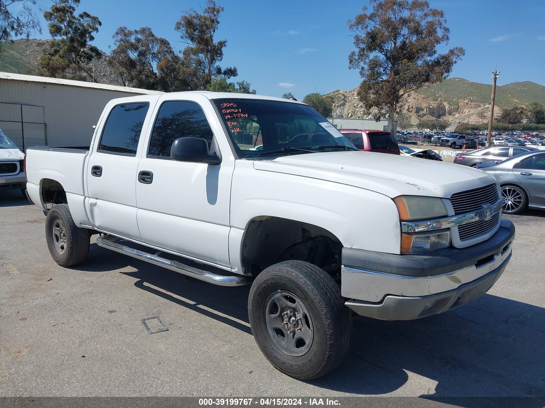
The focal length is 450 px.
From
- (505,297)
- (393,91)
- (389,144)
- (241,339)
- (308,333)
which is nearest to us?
(308,333)

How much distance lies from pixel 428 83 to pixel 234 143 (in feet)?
110

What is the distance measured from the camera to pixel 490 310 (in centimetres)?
445

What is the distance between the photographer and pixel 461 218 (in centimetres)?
291

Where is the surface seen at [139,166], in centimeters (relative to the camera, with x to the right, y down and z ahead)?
(-125, -35, 421)

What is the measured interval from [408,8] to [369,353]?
34418mm

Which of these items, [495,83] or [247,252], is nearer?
[247,252]

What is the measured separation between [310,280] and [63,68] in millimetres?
45845

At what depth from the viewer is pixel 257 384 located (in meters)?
3.09

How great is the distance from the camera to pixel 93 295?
4652 mm

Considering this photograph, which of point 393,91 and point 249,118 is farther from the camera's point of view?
point 393,91

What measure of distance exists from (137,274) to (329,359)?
3196 millimetres

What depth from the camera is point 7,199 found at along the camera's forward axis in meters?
10.9

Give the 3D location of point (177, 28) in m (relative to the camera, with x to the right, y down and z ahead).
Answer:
(-9.31, -17.21, 43.84)

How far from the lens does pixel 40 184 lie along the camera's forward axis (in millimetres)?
5645

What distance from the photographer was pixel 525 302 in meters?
4.71

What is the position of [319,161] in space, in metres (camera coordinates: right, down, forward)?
(0.36, -0.33, 3.46)

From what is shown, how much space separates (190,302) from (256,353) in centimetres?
123

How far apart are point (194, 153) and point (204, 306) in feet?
5.71

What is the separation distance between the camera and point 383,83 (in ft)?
111

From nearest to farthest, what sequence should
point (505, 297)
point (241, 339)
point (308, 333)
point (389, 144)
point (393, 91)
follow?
point (308, 333) → point (241, 339) → point (505, 297) → point (389, 144) → point (393, 91)

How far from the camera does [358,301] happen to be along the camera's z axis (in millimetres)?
2842

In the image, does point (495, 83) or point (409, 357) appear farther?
point (495, 83)
